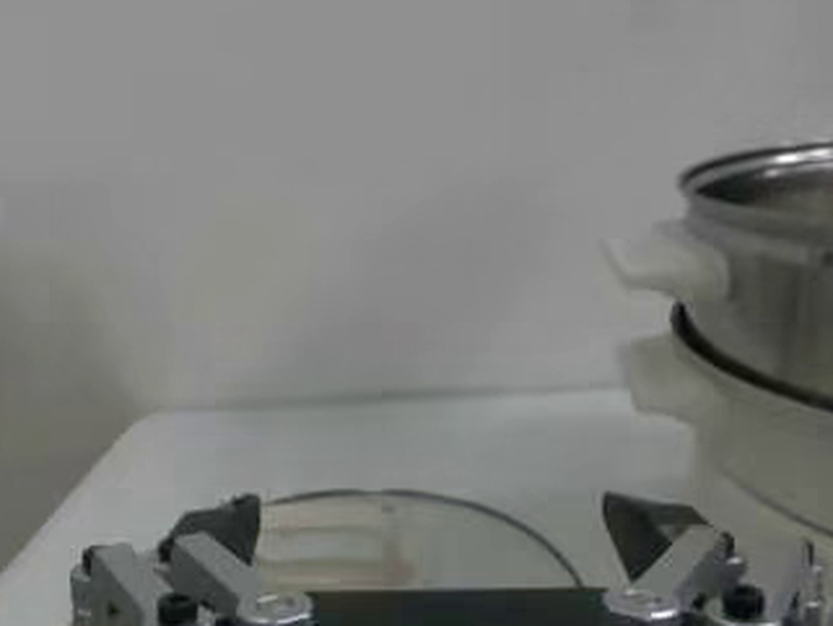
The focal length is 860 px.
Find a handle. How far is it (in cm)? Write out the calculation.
Pixel: (668, 263)
Opposite edges: (611, 262), (725, 262)
Span in the image = 725 − 611 = 114 px
Actual span ≈ 5.0 cm
Depth = focal length × actual span ÷ span in the image = 860 × 5.0 ÷ 114 = 37.7 cm
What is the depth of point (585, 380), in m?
0.738
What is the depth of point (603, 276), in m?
0.712
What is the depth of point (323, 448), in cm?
66.8
